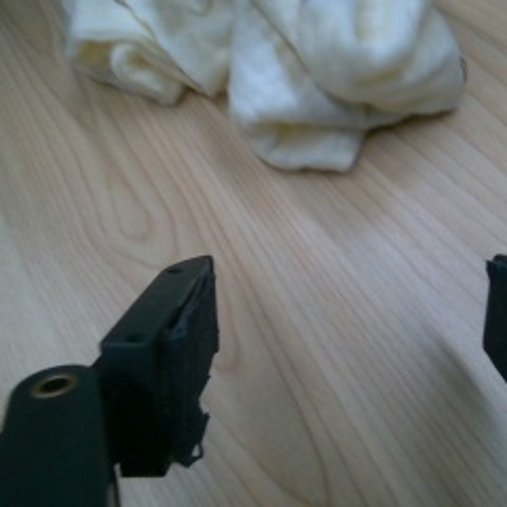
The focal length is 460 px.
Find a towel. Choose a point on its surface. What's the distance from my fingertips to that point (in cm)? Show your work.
Where the fingertips would meet: pixel (348, 280), depth ≈ 11.2 cm
Towel: pixel (339, 66), depth ≈ 11.8 cm
Ahead = object depth - fingertip depth = 11.8 - 11.2 = 0.6 cm
Right of the fingertips ≈ -0.2 cm
Down from the fingertips ≈ -5.5 cm
Straight-line distance = √(ahead² + right² + down²) = √(0.6² + (-0.2)² + (-5.5)²) = 5.5 cm
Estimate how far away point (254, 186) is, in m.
0.146
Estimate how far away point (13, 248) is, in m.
0.140
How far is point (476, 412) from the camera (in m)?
0.109
